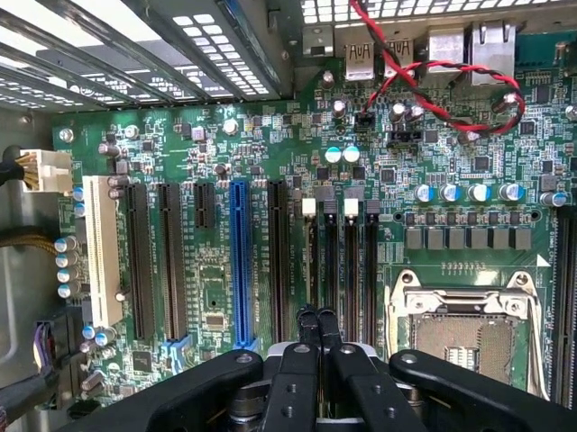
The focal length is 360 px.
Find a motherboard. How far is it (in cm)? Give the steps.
Position in the image: (213, 218)
Edges: (60, 224), (558, 215)
Apparent size = sqrt((558 - 60)^2 + (224 - 215)^2) = 498 px
Real size ≈ 27.3 cm
Depth = focal length * real size / apparent size = 360 * 27.3 / 498 = 19.7 cm
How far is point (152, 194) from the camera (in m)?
0.203
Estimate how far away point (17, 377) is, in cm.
19.4
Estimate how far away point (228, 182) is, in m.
0.195
